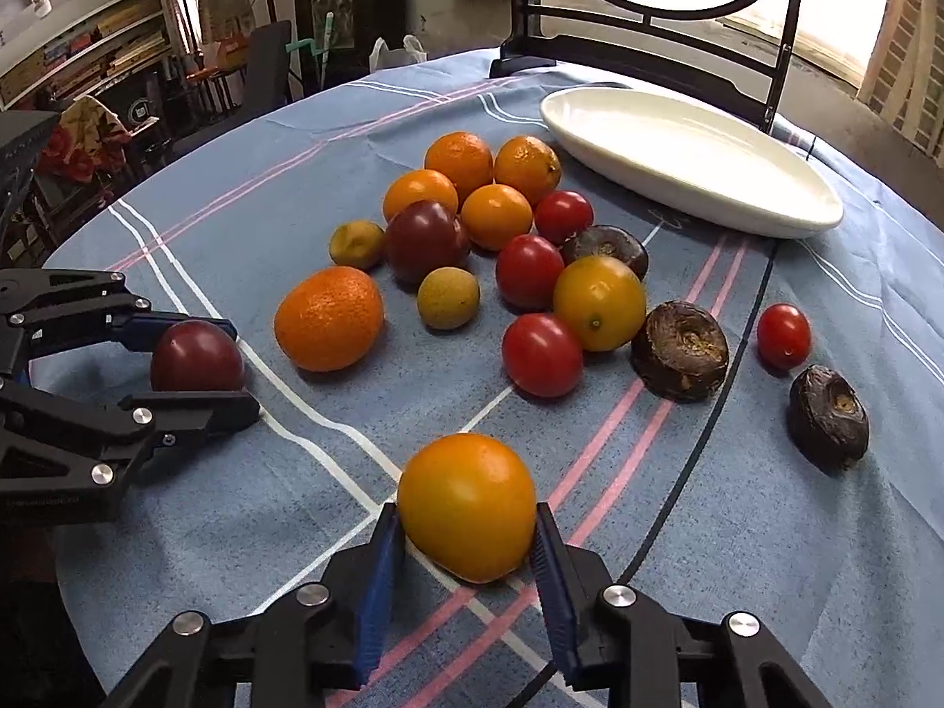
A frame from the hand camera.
Q: Does a 7 cm opening suffice to grasp the yellow-orange tomato at pixel (466,504) across its width? Reply YES or NO.
A: YES.
Q: From where this photo was taken, how far away is the yellow-orange tomato at pixel (466,504)?
A: Roughly 10 cm.
